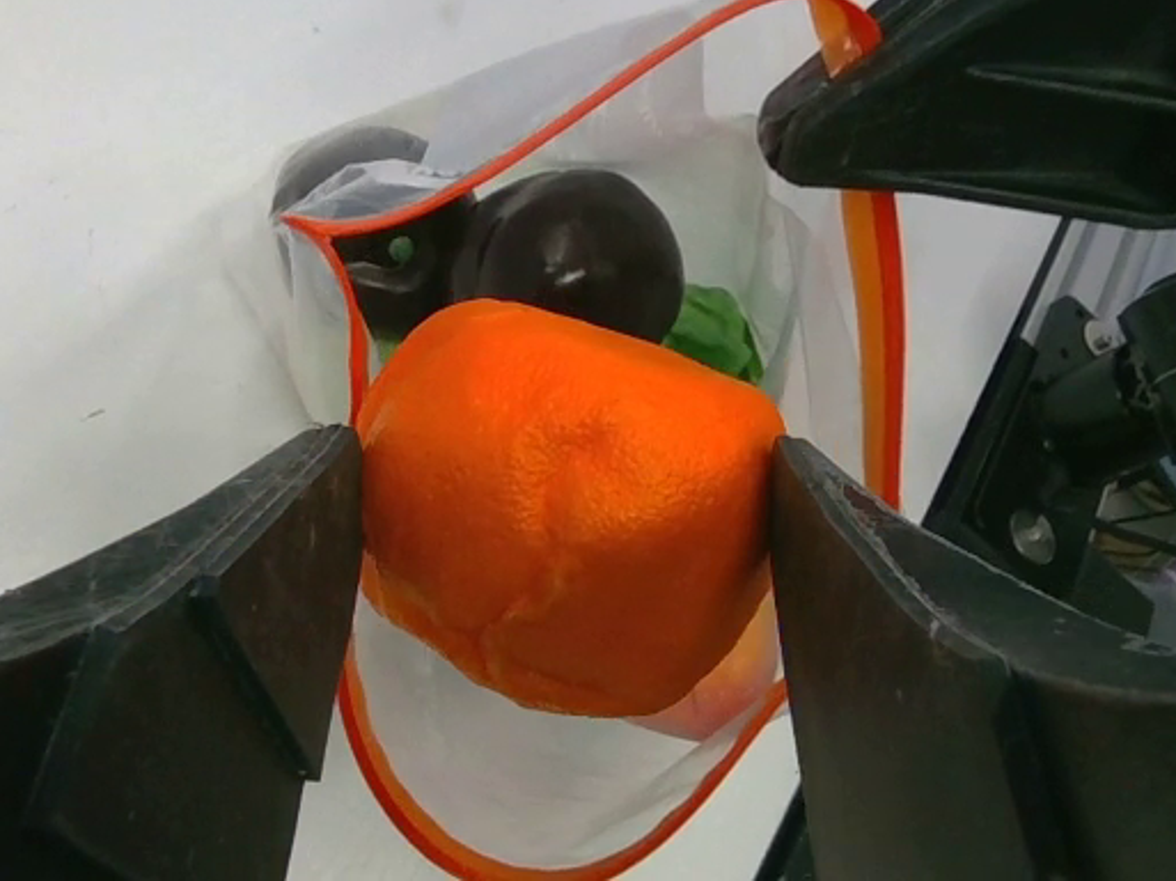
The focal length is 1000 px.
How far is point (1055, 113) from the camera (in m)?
0.179
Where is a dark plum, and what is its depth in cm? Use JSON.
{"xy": [571, 251], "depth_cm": 24.1}
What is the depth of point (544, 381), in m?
0.137
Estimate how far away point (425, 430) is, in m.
0.138
